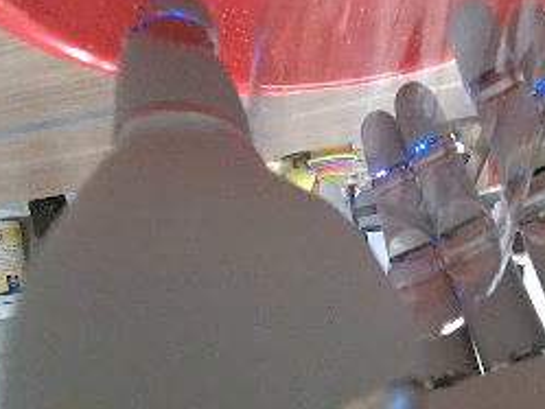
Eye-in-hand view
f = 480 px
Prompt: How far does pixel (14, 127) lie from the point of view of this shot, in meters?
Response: That's 0.419 meters.

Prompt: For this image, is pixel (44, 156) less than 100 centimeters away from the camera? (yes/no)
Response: Yes.

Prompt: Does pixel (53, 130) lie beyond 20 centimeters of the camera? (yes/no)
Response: Yes.

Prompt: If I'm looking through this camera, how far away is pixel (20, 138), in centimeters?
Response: That's 45.0 centimeters.

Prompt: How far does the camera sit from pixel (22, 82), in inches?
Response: Its depth is about 13.1 inches.

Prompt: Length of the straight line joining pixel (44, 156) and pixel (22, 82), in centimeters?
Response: It comes to 19.5 centimeters.

